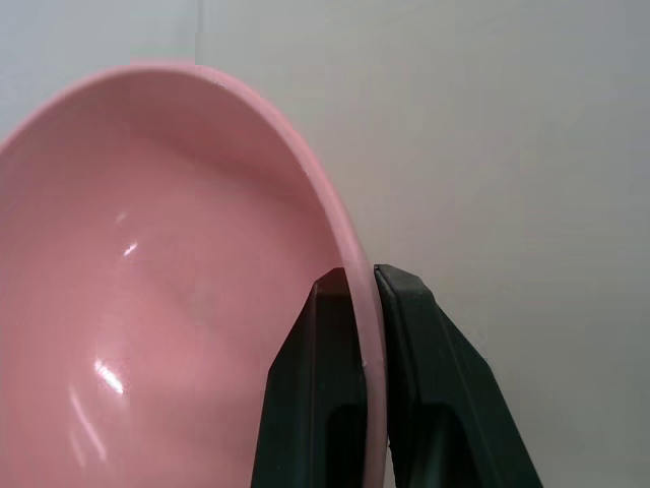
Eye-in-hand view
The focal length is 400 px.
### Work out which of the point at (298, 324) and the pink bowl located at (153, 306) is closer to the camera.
The point at (298, 324)

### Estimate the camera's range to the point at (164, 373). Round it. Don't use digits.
Fourteen centimetres

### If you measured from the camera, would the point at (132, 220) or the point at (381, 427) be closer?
The point at (381, 427)

